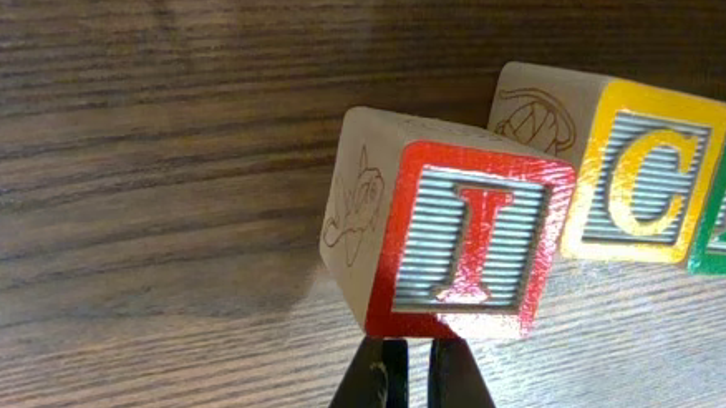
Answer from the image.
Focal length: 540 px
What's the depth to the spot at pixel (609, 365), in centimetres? about 14.4 cm
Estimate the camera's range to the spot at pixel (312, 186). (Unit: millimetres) about 103 mm
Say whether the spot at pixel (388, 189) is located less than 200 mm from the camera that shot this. yes
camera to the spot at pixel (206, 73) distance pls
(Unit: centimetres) about 9.1 cm
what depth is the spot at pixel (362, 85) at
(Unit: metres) about 0.099 m
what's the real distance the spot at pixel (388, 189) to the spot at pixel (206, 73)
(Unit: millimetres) about 39 mm
